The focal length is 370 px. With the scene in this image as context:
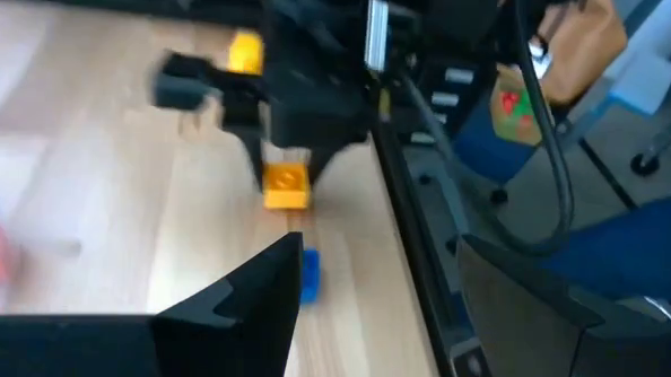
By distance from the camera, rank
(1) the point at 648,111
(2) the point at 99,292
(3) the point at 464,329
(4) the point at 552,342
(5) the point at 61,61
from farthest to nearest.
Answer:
(1) the point at 648,111 > (5) the point at 61,61 > (3) the point at 464,329 > (2) the point at 99,292 > (4) the point at 552,342

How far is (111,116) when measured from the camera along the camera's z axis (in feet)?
1.066

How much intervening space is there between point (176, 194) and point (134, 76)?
15.8 cm

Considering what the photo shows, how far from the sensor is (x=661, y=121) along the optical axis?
7.339ft

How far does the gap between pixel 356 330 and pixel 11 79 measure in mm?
371

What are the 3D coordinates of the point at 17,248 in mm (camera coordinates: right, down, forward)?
(-208, 40, 238)

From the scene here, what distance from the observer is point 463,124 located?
24.45 inches

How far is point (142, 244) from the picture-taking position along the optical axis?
259 mm

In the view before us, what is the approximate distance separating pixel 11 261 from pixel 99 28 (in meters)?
0.284

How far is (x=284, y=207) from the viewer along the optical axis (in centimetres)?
29.5

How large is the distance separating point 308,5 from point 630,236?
0.787 metres

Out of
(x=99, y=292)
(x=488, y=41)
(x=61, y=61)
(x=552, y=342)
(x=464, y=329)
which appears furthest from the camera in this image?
(x=488, y=41)

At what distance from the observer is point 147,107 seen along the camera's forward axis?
34.2 centimetres

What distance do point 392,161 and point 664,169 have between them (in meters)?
2.319

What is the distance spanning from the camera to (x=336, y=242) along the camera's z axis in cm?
29.5

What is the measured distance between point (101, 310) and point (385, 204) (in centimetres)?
22.7

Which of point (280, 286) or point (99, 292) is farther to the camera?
point (99, 292)

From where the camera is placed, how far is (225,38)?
1.441 feet

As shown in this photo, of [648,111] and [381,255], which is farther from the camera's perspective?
[648,111]

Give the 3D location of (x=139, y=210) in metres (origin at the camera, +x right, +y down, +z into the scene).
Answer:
(-0.148, 0.017, 0.275)

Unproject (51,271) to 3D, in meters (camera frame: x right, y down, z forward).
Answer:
(-0.183, 0.054, 0.234)

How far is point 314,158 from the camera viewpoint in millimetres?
287

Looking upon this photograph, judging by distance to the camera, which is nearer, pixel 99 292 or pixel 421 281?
pixel 99 292
